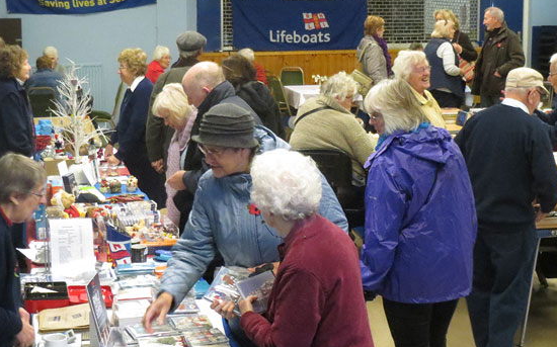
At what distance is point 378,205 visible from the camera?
11.4 ft

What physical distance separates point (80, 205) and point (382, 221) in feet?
6.93

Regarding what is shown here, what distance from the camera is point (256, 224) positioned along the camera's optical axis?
10.6 ft

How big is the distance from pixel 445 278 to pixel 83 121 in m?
4.80

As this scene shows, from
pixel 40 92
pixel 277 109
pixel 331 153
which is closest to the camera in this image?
pixel 331 153

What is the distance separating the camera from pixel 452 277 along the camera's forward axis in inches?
138

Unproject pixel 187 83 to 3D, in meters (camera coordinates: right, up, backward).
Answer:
(-0.51, 0.51, -4.83)

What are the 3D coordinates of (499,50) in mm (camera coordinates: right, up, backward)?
(2272, 1268, -8695)

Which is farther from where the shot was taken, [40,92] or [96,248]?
[40,92]

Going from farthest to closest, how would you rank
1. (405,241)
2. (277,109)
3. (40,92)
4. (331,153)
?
(40,92) → (277,109) → (331,153) → (405,241)

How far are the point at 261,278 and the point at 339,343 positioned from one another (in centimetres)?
44

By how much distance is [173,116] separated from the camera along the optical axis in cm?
517

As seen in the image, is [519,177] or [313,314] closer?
[313,314]

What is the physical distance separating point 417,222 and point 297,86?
9012 mm

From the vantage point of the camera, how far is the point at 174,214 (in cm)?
500

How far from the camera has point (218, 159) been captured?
3.18 m

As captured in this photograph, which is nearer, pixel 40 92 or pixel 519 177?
pixel 519 177

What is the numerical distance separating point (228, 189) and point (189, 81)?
1711 mm

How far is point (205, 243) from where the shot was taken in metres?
3.28

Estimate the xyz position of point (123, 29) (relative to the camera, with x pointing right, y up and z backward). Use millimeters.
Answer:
(-2340, 2165, -12806)

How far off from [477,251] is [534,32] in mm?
12572

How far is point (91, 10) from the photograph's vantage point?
12618mm

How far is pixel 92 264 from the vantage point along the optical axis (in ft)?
12.7
